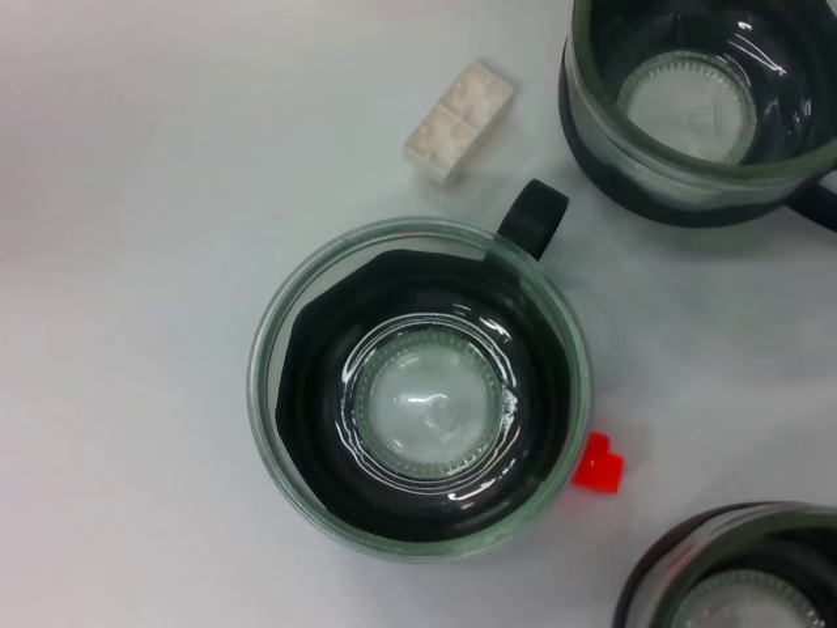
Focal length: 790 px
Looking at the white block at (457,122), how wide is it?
About 0.018 metres

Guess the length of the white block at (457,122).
About 0.036 metres

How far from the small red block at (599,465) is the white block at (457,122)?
About 0.104 metres

